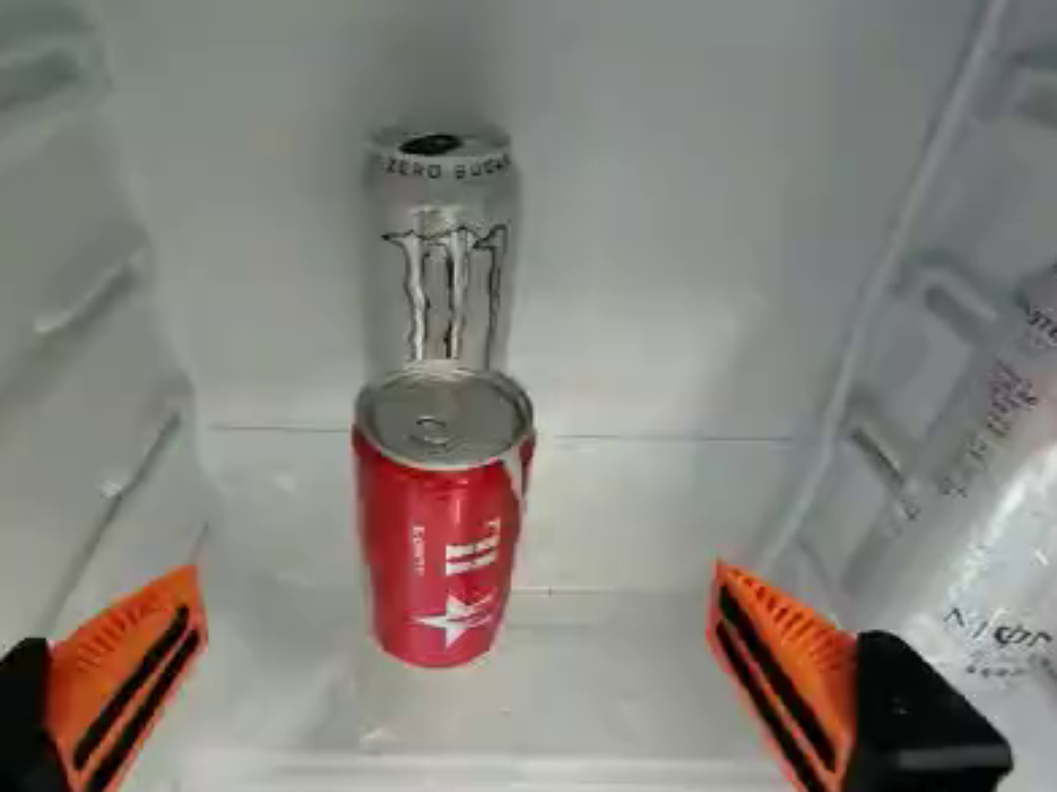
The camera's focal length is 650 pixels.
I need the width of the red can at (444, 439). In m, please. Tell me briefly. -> In reality, the red can at (444, 439) is 0.049 m wide.
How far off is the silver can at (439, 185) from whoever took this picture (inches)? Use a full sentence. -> The silver can at (439, 185) has a depth from the camera of 9.1 in.
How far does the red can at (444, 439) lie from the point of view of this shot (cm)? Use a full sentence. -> The red can at (444, 439) appears at a camera distance of 18.4 cm.
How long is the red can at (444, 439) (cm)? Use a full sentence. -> Measured along its longest side, the red can at (444, 439) is about 10.3 cm.
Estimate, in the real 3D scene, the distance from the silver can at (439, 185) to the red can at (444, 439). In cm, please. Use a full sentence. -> A string stretched from the silver can at (439, 185) to the red can at (444, 439) would measure 10.3 cm.
